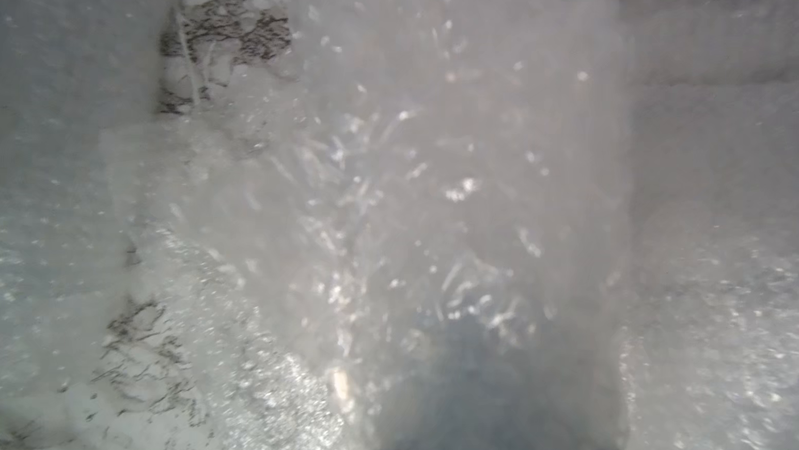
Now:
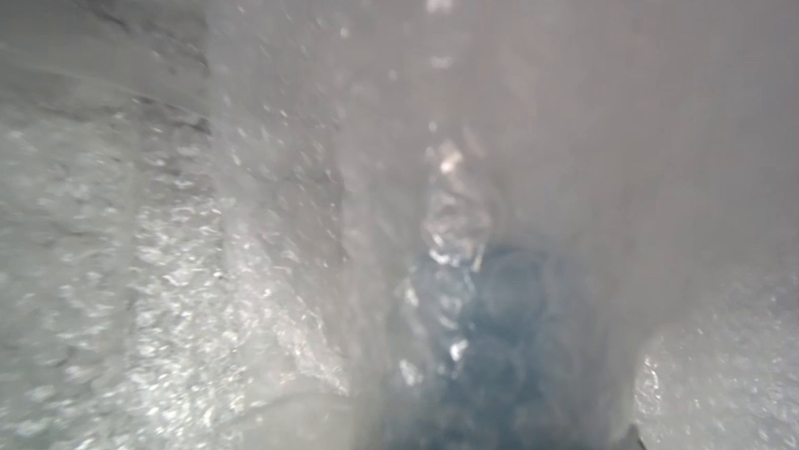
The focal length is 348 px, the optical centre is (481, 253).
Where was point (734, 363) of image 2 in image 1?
[700, 352]
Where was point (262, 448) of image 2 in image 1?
[347, 413]
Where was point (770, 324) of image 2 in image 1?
[734, 317]
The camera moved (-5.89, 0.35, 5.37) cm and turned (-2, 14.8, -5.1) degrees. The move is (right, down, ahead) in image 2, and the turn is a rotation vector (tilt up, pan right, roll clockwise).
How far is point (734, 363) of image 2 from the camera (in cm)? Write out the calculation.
Match in image 1: (700, 352)
Lens distortion: small
With the camera's turn undone = (700, 352) rotated by (2, -14.8, 5.1) degrees = (581, 342)
Shift in x = 581 − 734 = -153 px
Pixels from centre = 581 − 481 = 100 px
Depth = (focal length × move right − pixels from centre × move ahead) / shift = (348 × (-5.89) − 100 × 5.37) / (-153) = (-2049.72 − 537) / (-153) = -2586.72 / (-153) = 16.9 cm
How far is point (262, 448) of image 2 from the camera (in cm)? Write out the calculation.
Match in image 1: (347, 413)
Lens distortion: small, but non-square pixels can throw off triangulation
Depth by eye ≈ 14.4 cm
